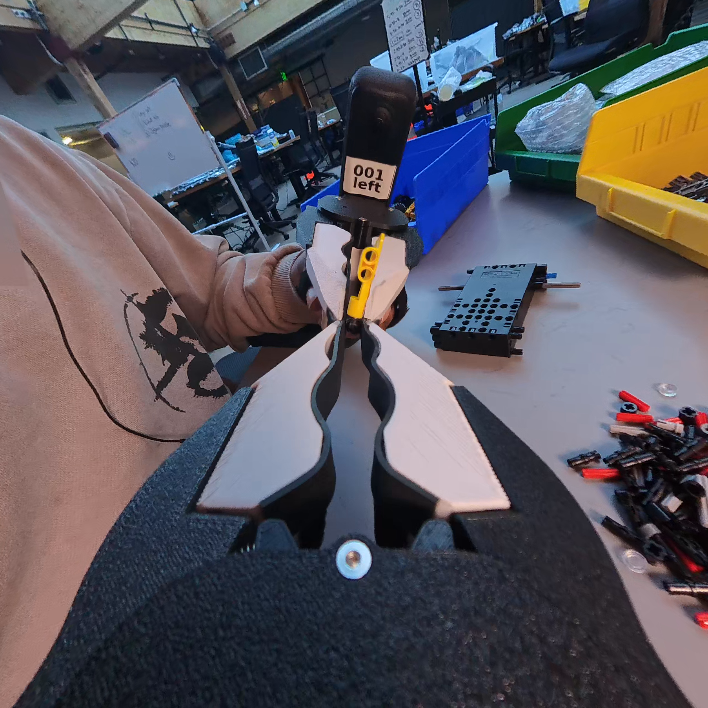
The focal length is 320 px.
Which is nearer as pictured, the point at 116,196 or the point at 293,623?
the point at 293,623

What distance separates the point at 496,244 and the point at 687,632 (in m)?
0.377

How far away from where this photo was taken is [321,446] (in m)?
0.076

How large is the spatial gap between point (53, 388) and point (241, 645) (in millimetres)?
228

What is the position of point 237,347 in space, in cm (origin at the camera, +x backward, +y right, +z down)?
(-42.6, -15.6, -0.9)

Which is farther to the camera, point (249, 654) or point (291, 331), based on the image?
point (291, 331)

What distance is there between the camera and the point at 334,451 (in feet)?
0.807

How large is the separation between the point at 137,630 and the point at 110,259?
320 millimetres

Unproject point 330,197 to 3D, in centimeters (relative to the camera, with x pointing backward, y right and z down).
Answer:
(-25.7, -1.9, -12.7)

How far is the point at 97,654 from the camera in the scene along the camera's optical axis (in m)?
0.042

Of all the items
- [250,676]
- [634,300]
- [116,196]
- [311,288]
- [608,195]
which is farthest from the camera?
[116,196]

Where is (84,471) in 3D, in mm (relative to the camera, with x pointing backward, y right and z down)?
(-194, -164, 71)

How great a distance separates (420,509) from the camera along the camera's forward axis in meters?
0.067

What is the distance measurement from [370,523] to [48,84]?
7487 millimetres

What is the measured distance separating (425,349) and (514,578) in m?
0.254

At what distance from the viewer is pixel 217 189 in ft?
10.677

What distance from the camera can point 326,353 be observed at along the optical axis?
11.1cm

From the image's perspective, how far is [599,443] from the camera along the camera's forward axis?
180 millimetres

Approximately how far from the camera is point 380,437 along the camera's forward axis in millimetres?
79

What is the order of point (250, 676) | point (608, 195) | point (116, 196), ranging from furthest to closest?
point (116, 196) > point (608, 195) > point (250, 676)

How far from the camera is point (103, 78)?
5.053 m

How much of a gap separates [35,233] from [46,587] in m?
0.224

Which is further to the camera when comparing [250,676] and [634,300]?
[634,300]
